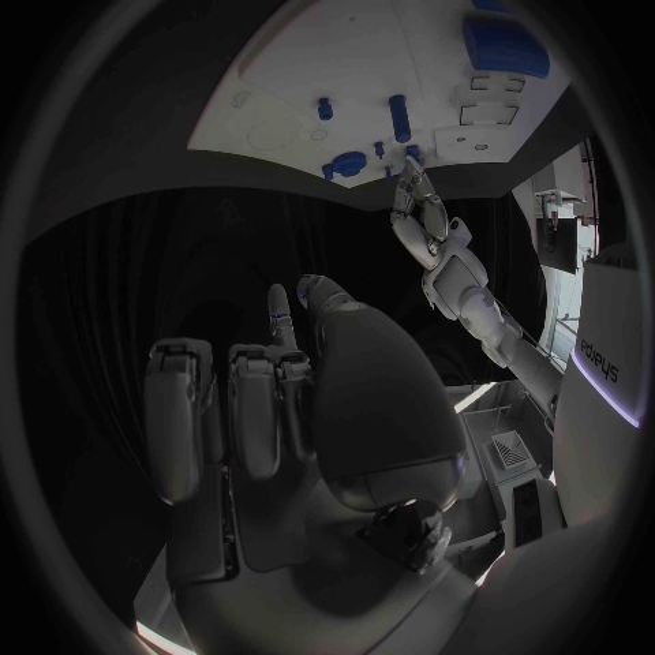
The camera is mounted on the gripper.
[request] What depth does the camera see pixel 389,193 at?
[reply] 20.0 in
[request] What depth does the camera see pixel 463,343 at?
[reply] 39.2 in
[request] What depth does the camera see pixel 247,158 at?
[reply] 8.4 in
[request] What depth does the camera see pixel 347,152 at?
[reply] 9.7 in
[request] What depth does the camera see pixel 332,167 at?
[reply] 11.0 in
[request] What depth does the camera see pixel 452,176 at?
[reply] 13.6 in
